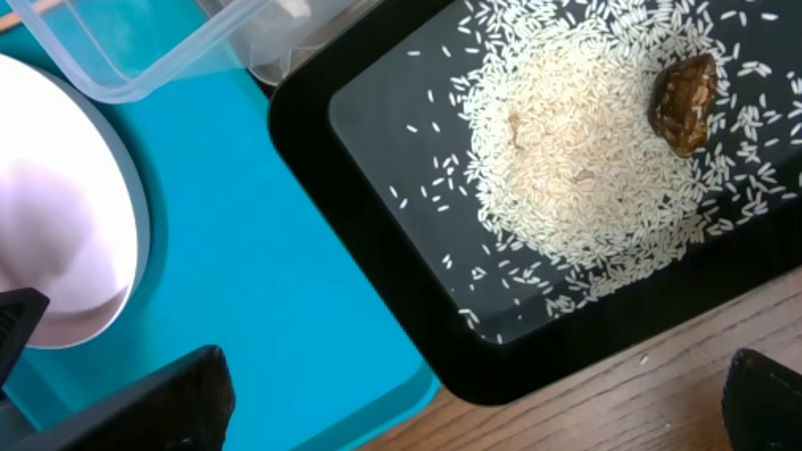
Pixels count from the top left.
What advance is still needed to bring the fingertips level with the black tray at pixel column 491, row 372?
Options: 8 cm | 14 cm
14 cm
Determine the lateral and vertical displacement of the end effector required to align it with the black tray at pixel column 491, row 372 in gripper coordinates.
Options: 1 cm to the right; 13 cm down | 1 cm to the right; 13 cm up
1 cm to the right; 13 cm down
